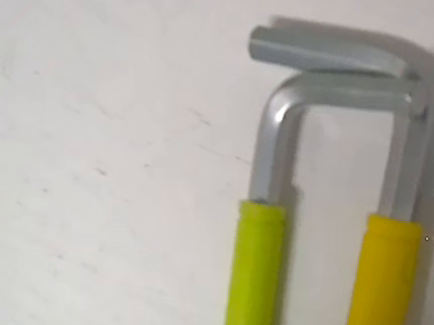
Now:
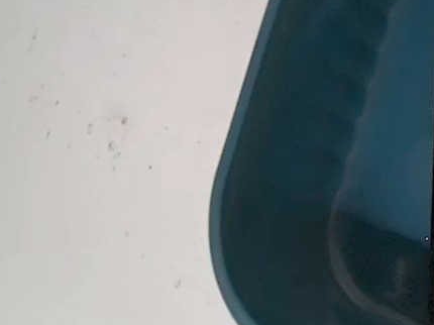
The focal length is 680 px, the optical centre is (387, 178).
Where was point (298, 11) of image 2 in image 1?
out of view
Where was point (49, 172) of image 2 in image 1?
out of view
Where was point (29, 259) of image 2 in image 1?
out of view
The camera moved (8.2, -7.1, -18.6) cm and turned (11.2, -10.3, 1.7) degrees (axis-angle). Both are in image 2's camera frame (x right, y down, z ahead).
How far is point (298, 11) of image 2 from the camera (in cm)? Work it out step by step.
In image 1: out of view, so can't triangulate
Depth ~ 26.3 cm
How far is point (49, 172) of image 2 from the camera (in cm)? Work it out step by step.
In image 1: out of view, so can't triangulate
Depth ~ 39.5 cm
